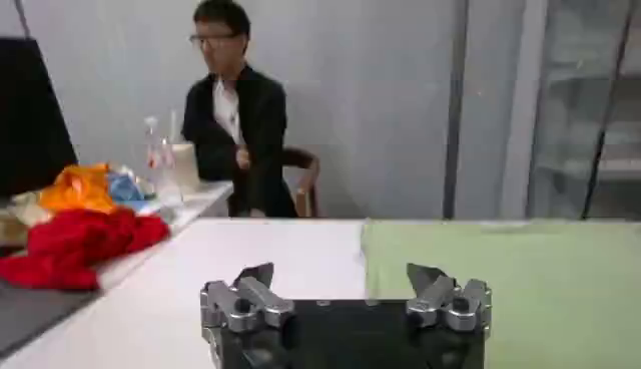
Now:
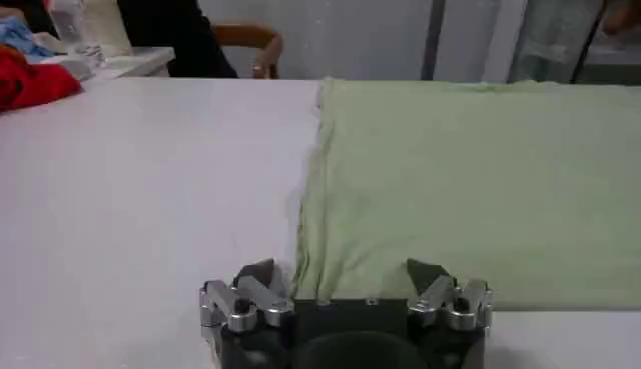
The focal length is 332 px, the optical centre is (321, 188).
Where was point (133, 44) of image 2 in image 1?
[202, 180]
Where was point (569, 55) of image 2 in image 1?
[581, 172]
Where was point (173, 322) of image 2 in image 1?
out of view
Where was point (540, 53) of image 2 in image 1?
[554, 167]
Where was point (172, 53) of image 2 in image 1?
[232, 189]
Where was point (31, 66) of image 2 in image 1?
[137, 218]
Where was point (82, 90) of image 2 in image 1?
[171, 234]
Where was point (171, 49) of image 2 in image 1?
[231, 185]
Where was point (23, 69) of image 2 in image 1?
[133, 222]
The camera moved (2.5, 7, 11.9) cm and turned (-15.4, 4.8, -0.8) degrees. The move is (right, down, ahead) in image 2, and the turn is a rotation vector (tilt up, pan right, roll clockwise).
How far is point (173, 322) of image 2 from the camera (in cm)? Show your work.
Match in image 1: out of view, so can't triangulate
Estimated depth ≈ 19.4 cm
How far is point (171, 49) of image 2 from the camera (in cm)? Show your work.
Match in image 1: (231, 185)
Lens distortion: small
With the camera's turn undone = (231, 185) rotated by (15.4, -4.8, 0.8) degrees = (197, 90)
Parallax in y = 90 - 49 = 41 px
Pixels from centre = 90 - 188 = -98 px
Depth = (focal length * move down - pixels from centre * move ahead) / parallax = (332 * 7 - (-98) * 11.9) / 41 = (2324 - (-1166.2)) / 41 = 3490.2 / 41 = 85.1 cm
